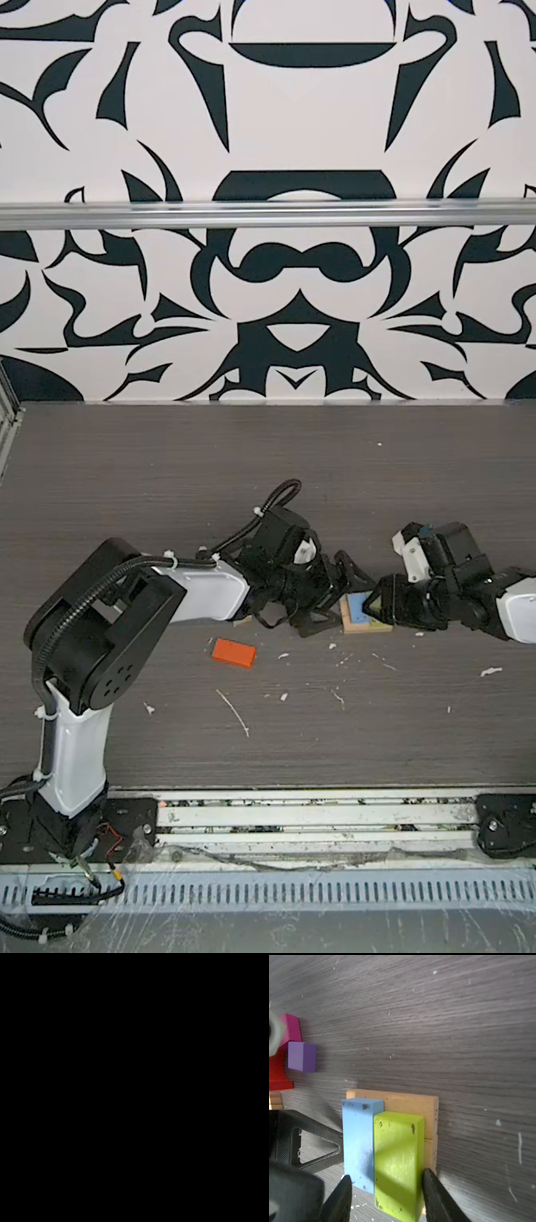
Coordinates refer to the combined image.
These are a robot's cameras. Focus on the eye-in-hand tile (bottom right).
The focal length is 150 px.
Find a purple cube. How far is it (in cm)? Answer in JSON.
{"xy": [302, 1056], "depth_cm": 15.5}
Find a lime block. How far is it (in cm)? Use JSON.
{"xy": [396, 1158], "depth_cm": 9.1}
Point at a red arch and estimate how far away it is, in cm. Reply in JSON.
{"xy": [271, 1075], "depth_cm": 18.9}
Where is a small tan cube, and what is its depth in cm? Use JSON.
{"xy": [271, 1101], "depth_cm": 20.4}
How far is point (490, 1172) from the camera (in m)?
0.091
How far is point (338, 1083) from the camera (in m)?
0.152
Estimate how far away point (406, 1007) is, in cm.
11.1
